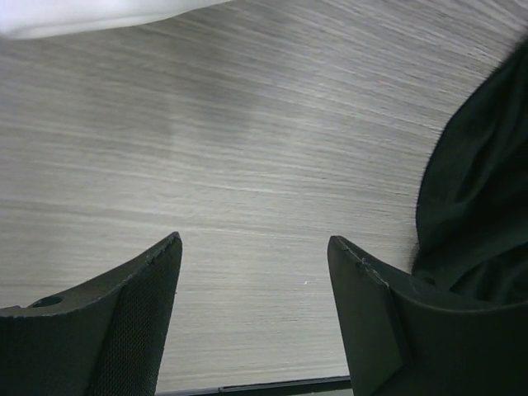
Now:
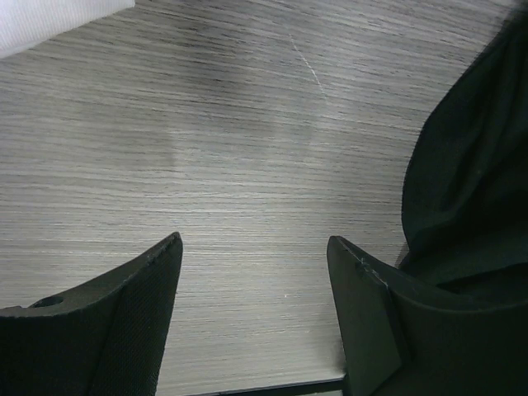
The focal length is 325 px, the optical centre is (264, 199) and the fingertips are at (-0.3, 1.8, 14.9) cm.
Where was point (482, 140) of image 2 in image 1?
[493, 141]
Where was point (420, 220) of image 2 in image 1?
[434, 212]
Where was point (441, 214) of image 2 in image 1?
[455, 206]
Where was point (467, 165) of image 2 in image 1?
[480, 162]
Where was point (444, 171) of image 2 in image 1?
[459, 167]
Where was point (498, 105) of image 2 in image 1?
[509, 111]
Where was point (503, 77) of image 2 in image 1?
[514, 88]
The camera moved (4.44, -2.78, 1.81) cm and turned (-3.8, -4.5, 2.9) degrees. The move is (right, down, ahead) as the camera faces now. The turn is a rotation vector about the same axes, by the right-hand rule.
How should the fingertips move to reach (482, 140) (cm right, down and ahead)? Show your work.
Match in image 1: (493, 141)
Lens distortion: small
Corrected for the turn = (493, 141) rotated by (3.8, 4.5, -2.9) degrees = (534, 101)
Shift in x = 534 − 482 = 52 px
Pixels from centre = 534 − 264 = 270 px
Depth = (focal length × move right − pixels from centre × move ahead) ÷ shift = (325 × 4.44 − 270 × 1.81) ÷ 52 = (1443 − 488.7) ÷ 52 = 954.3 ÷ 52 = 18.4 cm
Right of the camera = (x − centre x) × depth ÷ focal length = (482 − 264) × 18.4 ÷ 325 = 12.3 cm
Down from the camera = (y − centre y) × depth ÷ focal length = (140 − 199) × 18.4 ÷ 325 = -3.3 cm
From the fingertips = (right, down, depth) − fingertips = (12.3, -3.3, 18.4) − (-0.3, 1.8, 14.9) = (12.6, -5.1, 3.5) cm
Would closing now pinch that exact spot? no
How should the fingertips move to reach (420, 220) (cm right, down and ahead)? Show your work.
Match in image 1: (434, 212)
Lens distortion: small
Corrected for the turn = (434, 212) rotated by (3.8, 4.5, -2.9) degrees = (468, 181)
Shift in x = 468 − 420 = 48 px
Pixels from centre = 468 − 264 = 204 px
Depth = (focal length × move right − pixels from centre × move ahead) ÷ shift = (325 × 4.44 − 204 × 1.81) ÷ 48 = (1443 − 369.24) ÷ 48 = 1073.76 ÷ 48 = 22.4 cm
Right of the camera = (x − centre x) × depth ÷ focal length = (420 − 264) × 22.4 ÷ 325 = 10.8 cm
Down from the camera = (y − centre y) × depth ÷ focal length = (220 − 199) × 22.4 ÷ 325 = 1.4 cm
From the fingertips = (right, down, depth) − fingertips = (10.8, 1.4, 22.4) − (-0.3, 1.8, 14.9) = (11.1, -0.4, 7.5) cm
Would closing now pinch that exact spot? no
